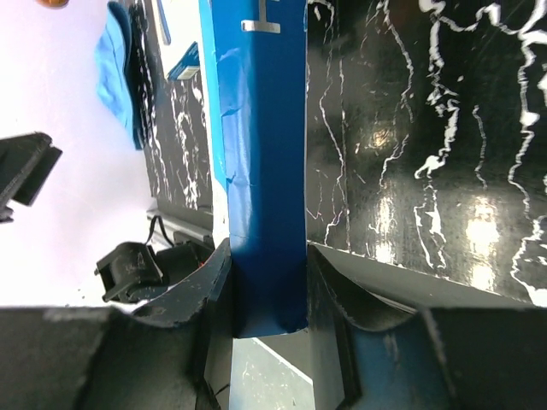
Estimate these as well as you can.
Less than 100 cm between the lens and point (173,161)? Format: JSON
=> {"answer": true}
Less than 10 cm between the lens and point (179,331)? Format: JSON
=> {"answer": true}
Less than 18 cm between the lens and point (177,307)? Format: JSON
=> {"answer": true}
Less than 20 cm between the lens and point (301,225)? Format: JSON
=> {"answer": true}
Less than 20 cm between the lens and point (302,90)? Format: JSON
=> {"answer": true}
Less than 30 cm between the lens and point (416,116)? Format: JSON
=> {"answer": true}
